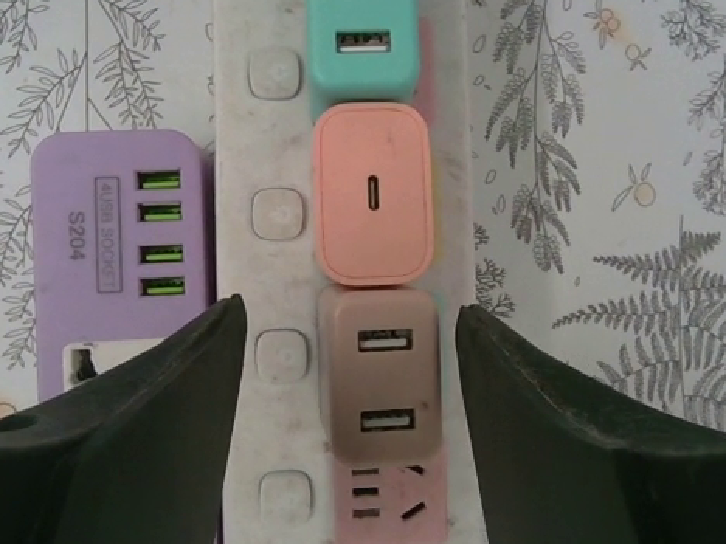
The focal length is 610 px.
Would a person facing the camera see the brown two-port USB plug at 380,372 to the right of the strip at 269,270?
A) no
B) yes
A
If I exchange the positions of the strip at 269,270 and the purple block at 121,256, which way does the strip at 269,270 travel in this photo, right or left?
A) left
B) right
A
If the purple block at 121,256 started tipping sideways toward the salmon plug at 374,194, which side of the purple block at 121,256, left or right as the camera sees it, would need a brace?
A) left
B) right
B
